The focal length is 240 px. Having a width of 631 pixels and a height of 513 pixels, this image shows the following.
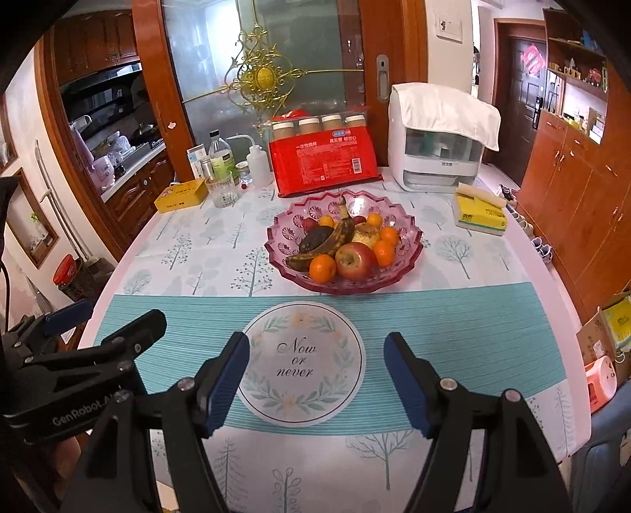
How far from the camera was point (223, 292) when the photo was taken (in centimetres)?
44.1

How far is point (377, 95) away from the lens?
1.875 ft

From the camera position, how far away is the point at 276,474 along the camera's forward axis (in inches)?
9.02

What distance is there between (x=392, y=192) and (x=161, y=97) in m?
0.844

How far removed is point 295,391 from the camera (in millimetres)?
310

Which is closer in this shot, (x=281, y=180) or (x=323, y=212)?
(x=323, y=212)

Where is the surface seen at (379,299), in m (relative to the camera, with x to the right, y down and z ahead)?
(0.107, 0.047, 0.400)

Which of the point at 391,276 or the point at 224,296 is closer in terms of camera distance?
the point at 391,276

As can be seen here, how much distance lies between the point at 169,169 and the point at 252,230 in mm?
1690

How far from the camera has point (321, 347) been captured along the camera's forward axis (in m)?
0.353

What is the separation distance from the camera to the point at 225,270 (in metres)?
0.479

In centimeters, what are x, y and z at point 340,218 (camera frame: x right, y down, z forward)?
(5.2, -11.6, 51.4)

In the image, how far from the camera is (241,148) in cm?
67.9

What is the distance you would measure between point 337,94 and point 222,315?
70.7cm

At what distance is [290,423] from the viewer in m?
0.280

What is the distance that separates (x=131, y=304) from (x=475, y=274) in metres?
0.756

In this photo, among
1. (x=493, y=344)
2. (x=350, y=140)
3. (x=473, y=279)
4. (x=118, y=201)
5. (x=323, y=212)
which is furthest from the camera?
(x=118, y=201)
